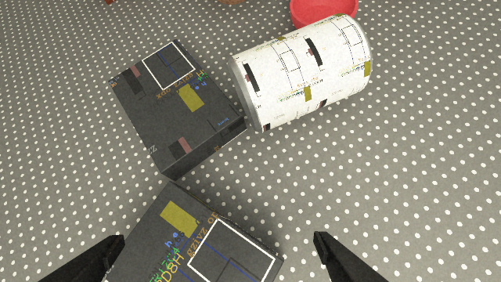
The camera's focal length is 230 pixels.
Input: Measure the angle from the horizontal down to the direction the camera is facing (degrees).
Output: approx. 65 degrees
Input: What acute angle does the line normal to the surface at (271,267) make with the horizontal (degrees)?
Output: approx. 90 degrees
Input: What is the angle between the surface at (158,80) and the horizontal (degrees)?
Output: approx. 0 degrees
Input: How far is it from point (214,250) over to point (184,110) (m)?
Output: approx. 0.13 metres
